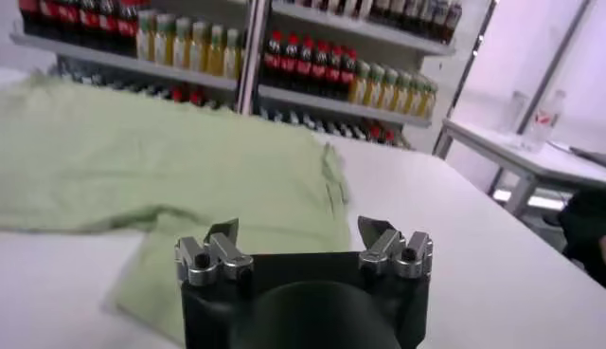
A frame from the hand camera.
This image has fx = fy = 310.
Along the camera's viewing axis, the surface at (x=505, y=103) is 7.7 feet out.
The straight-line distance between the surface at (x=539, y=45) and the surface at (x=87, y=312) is 9.1 feet.
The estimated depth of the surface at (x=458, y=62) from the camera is 4.7 feet.
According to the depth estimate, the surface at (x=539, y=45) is 7.0 feet from the camera.
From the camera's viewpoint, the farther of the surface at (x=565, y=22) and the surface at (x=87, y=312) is the surface at (x=565, y=22).
